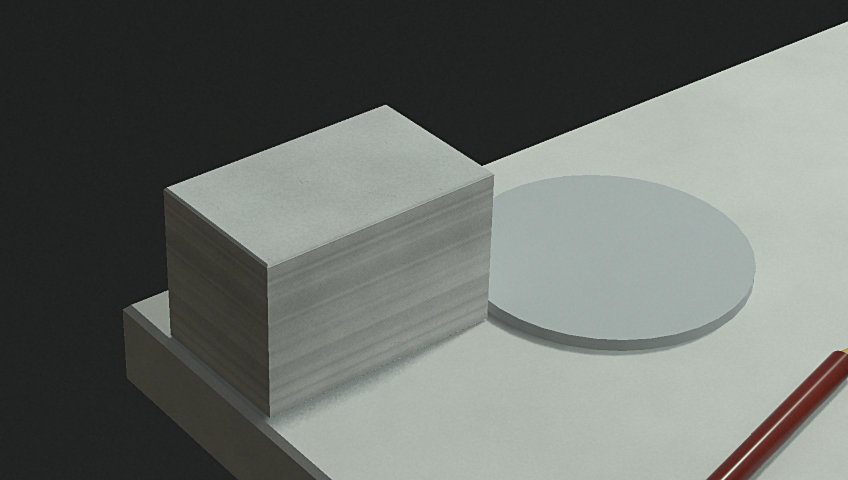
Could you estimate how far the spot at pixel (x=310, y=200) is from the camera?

approx. 614 mm

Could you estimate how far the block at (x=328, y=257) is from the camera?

approx. 600 mm

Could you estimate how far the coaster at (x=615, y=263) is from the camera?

approx. 678 mm

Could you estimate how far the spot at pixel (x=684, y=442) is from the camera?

approx. 611 mm

